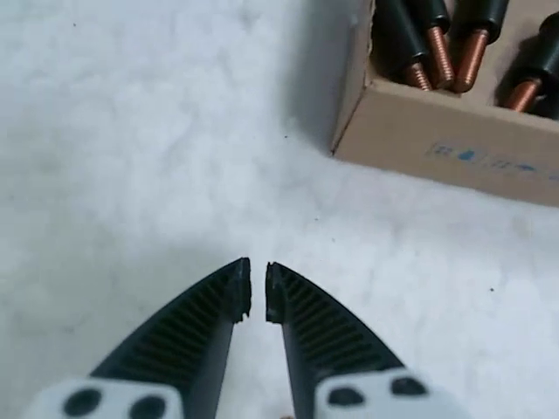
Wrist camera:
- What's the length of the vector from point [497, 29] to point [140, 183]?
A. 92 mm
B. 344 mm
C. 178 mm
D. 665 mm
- C
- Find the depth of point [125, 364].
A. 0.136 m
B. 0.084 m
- B
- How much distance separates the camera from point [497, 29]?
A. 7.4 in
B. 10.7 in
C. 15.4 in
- A
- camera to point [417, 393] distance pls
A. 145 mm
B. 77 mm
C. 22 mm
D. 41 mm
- B
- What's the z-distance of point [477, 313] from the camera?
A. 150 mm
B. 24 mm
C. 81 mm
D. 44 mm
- A
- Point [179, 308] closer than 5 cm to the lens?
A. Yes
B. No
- B
